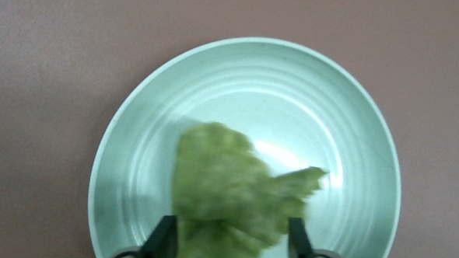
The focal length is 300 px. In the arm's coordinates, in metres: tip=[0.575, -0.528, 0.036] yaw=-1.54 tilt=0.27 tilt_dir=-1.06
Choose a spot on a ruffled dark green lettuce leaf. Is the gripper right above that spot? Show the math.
Ruffled dark green lettuce leaf: at (225, 221)
Spot straight below the gripper: (226, 229)
Gap right in the picture ≈ -0.001 m
Gap up in the picture ≈ 0.005 m
Picture right, in the arm's axes = (cos(yaw), sin(yaw)) = (cos(-1.54), sin(-1.54)) = (0.031, -1.000)
Picture up, in the arm's axes = (-sin(yaw), cos(yaw)) = (1.000, 0.031)
Move = gap right * picture right + gap up * picture up = -0.001 * (0.031, -1.000) + 0.005 * (1.000, 0.031) = (0.005, 0.001) m
New position = tip + move = (0.575, -0.528) + (0.005, 0.001) = (0.580, -0.527) m
Distance to move = sqrt(0.005^2 + 0.001^2) = 0.005 m
Lined up (within 0.02 m)? 0.005 < 0.02, so yes
